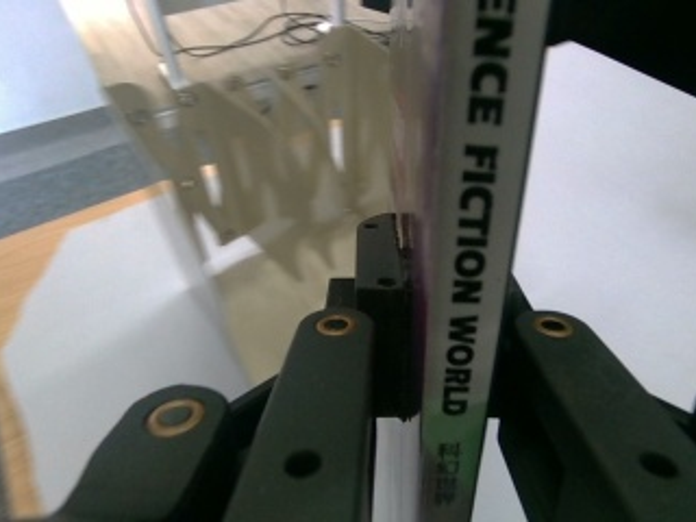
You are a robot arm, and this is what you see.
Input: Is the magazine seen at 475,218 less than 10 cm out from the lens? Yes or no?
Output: yes
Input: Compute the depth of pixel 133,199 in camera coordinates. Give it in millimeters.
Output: 489 mm
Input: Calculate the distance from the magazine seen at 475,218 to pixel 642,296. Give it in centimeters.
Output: 38.4 cm
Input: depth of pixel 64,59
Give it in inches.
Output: 61.5 in
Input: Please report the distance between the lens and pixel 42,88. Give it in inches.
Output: 62.4 in
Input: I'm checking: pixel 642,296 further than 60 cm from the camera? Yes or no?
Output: no
